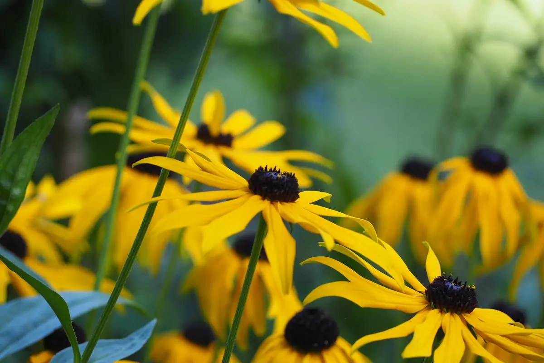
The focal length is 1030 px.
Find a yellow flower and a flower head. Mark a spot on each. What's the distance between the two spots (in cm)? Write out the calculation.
Yellow flower: pixel (272, 208), depth ≈ 26.4 cm
Flower head: pixel (214, 136), depth ≈ 37.2 cm
Gap in the image plane ≈ 3.1 cm
Depth gap = 37.2 - 26.4 = 10.8 cm
Straight-line distance = sqrt(gap in the image plane^2 + depth gap^2) = sqrt(3.1^2 + 10.8^2) = 11.2 cm
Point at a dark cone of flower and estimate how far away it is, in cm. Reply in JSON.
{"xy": [311, 331], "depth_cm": 29.7}
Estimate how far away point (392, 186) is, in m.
0.465
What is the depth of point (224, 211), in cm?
26.0
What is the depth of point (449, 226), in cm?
40.8
